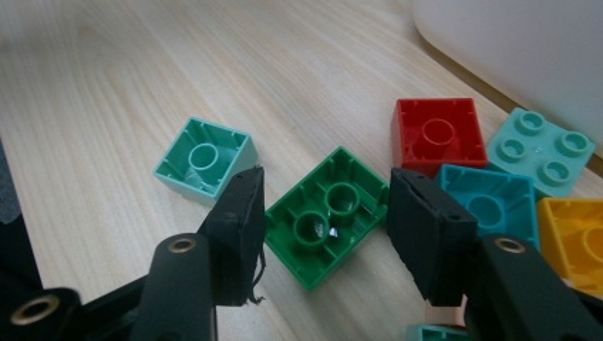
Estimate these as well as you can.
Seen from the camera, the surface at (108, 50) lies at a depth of 0.203 metres.
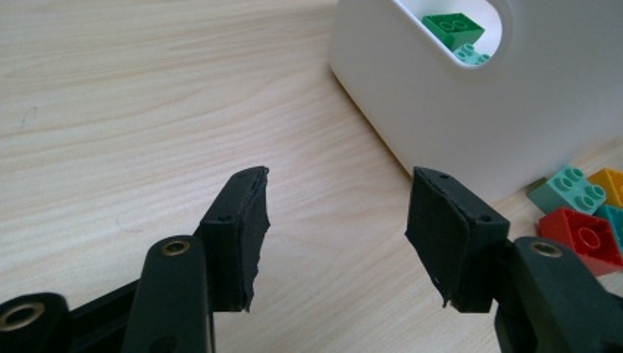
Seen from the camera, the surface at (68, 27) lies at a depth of 0.231 metres.
